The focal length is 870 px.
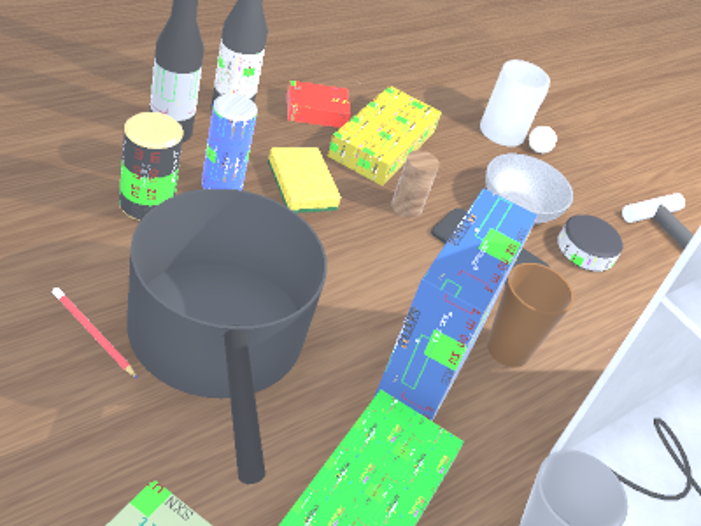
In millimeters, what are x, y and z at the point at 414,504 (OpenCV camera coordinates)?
(60, 223, 825)

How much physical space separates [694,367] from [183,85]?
730 millimetres

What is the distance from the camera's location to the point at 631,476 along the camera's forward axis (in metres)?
0.952

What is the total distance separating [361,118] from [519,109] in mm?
250

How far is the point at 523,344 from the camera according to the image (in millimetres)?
997

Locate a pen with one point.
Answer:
[93,332]

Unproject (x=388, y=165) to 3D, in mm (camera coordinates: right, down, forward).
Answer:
(52, -134, 1191)

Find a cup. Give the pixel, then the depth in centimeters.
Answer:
(577, 504), 88.6 centimeters

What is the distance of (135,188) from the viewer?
3.369ft

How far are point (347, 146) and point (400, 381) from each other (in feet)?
1.399

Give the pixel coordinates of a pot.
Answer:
(225, 283)

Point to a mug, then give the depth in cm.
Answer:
(514, 102), 130.2 cm

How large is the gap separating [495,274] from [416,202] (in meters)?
0.353

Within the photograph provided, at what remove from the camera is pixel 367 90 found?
1.379 metres

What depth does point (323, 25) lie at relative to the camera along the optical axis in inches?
58.70

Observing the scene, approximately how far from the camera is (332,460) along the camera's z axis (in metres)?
0.838

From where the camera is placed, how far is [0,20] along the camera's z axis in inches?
50.71

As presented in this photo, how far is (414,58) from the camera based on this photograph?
1.482 meters
